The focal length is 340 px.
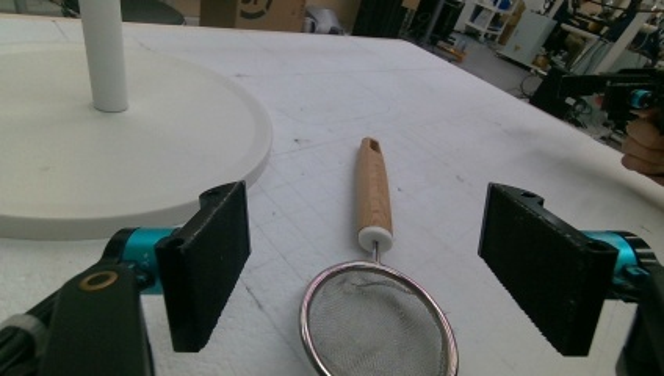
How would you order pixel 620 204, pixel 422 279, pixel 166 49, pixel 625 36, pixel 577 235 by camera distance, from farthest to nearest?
pixel 625 36
pixel 620 204
pixel 166 49
pixel 422 279
pixel 577 235

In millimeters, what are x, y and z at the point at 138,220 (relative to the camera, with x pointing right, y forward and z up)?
(-94, 163, -15)

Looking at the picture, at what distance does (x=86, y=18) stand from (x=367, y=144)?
195 millimetres

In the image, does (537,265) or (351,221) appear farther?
(351,221)

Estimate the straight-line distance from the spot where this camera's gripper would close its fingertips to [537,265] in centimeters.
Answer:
5.3

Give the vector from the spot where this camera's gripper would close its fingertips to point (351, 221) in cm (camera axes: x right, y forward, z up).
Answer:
(0.3, 10.3, -1.4)

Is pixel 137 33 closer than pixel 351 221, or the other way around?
pixel 351 221

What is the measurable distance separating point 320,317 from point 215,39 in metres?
0.367

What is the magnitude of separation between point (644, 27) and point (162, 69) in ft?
13.802

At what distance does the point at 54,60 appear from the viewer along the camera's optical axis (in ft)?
0.798

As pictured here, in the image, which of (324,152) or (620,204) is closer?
(324,152)

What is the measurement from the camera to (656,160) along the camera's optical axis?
36.7 centimetres

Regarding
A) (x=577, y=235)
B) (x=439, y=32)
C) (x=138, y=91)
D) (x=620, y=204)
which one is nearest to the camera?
(x=577, y=235)

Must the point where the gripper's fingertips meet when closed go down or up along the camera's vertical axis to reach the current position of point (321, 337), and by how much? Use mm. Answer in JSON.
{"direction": "down", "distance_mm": 58}

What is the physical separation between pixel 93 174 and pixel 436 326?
19.0cm

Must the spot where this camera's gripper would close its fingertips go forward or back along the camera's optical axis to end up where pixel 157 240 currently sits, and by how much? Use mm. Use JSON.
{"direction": "back", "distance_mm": 40}

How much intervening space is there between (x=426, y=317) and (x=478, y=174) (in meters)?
0.190

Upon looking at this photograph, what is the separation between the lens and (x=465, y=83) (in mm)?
588

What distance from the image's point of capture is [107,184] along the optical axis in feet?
0.555

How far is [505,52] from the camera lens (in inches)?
190.15

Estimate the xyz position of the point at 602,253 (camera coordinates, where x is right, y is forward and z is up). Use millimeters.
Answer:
(51, 64, -12)

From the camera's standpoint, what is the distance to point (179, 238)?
0.069m

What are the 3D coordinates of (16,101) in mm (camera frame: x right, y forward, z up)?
(-185, 198, 51)

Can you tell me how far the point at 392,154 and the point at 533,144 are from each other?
0.811 ft

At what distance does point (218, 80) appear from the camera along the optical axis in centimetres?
29.5

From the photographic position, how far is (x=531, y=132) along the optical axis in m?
0.481

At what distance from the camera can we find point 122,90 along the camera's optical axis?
21.7cm
